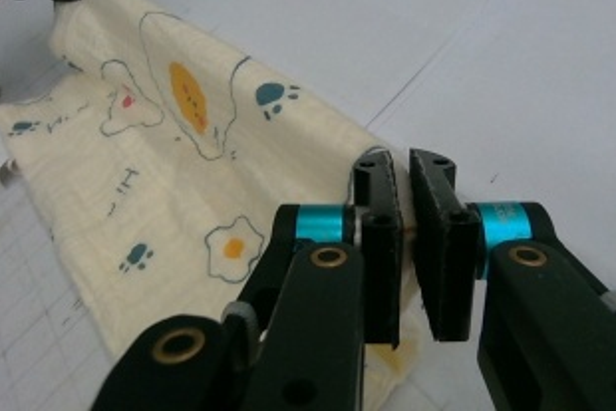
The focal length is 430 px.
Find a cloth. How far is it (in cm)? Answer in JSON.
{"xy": [175, 137], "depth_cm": 22.4}
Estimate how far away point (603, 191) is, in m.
0.14
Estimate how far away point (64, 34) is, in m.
0.27
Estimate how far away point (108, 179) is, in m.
0.23
